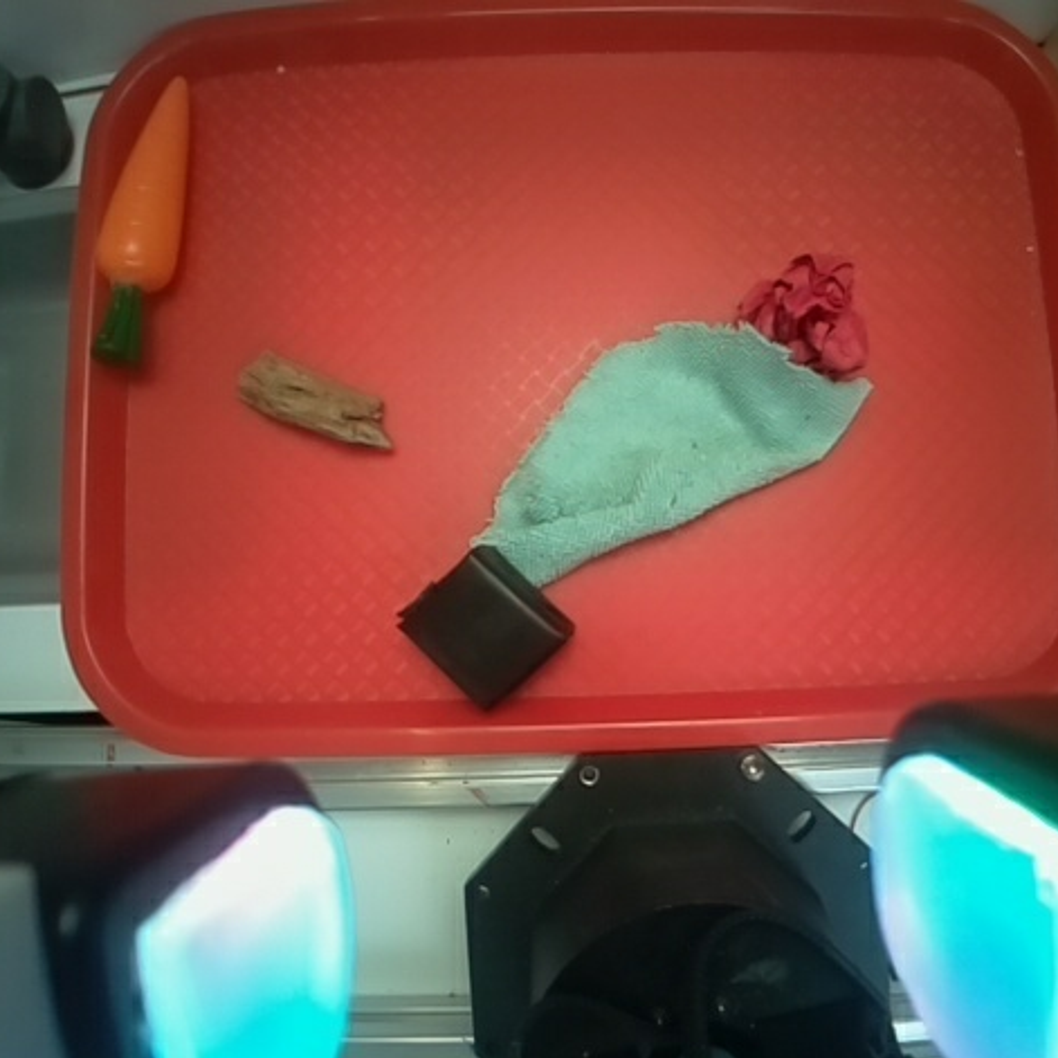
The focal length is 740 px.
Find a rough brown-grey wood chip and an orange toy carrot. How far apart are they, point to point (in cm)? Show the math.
Rough brown-grey wood chip: at (315, 405), depth ≈ 27.1 cm
Orange toy carrot: at (142, 198), depth ≈ 27.4 cm
Gap in the image plane ≈ 11.1 cm
Depth gap = 27.4 - 27.1 = 0.3 cm
Total distance = √(gap in the image plane² + depth gap²) = √(11.1² + 0.3²) = 11.1 cm
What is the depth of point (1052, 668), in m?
0.281
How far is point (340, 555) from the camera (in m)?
0.281
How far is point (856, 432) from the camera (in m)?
0.289
